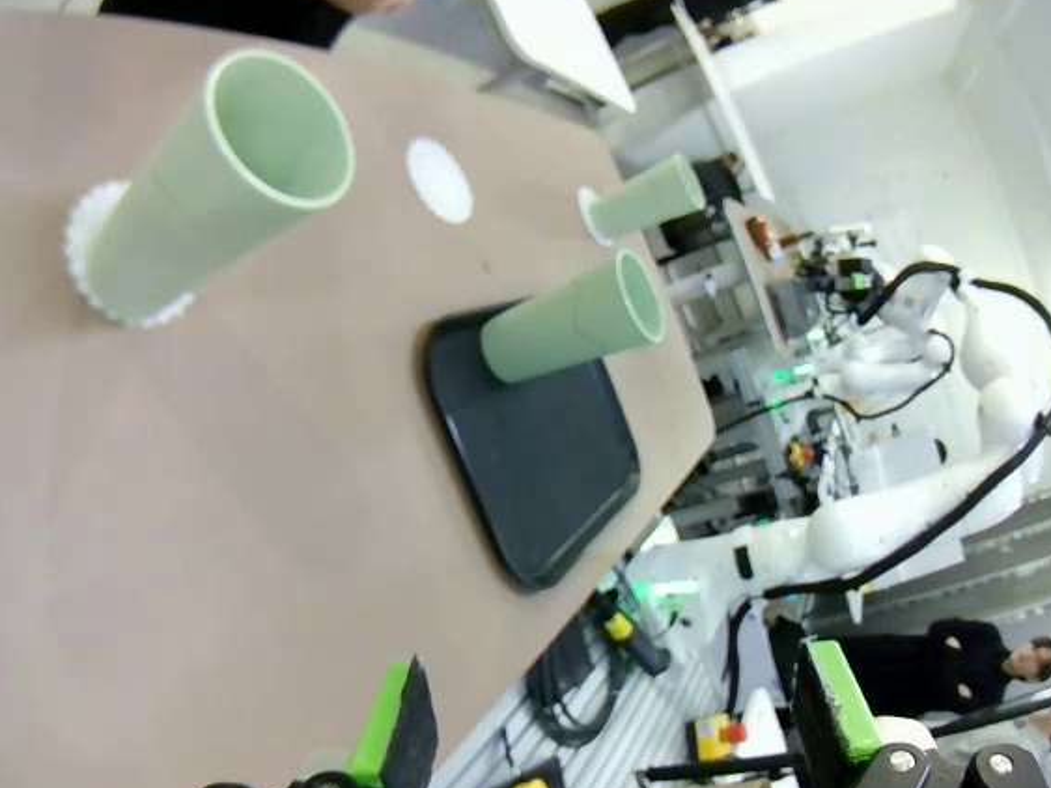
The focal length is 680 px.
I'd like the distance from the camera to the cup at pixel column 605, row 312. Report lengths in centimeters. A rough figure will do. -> 56 centimeters
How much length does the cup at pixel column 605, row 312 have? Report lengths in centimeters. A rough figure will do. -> 17 centimeters
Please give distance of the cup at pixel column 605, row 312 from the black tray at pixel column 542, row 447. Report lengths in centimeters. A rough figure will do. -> 18 centimeters
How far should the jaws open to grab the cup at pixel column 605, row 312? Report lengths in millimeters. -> 69 millimeters
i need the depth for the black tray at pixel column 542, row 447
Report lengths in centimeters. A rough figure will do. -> 69 centimeters
